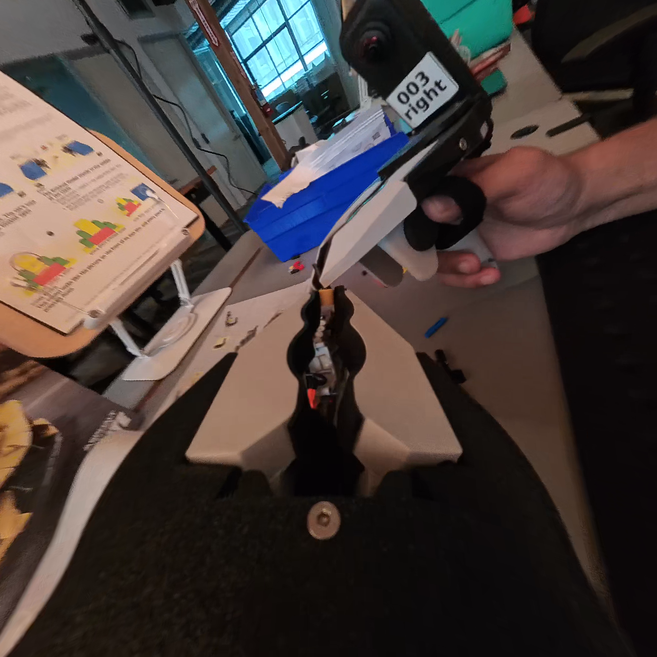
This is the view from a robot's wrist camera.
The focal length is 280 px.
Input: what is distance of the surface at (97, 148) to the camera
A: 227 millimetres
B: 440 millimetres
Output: B
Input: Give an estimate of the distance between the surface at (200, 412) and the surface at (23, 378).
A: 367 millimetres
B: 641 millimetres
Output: A
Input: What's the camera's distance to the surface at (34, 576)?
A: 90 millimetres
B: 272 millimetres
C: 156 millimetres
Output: B
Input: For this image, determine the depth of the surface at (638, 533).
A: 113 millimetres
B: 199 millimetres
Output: A
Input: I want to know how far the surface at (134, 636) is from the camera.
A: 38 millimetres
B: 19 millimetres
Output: A
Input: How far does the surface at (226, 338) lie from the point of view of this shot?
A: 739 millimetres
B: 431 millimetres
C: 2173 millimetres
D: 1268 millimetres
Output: B
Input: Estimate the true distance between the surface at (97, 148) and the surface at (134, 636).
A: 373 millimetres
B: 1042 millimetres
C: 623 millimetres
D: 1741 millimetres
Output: C
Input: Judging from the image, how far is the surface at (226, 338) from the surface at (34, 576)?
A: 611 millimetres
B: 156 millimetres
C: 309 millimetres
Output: C
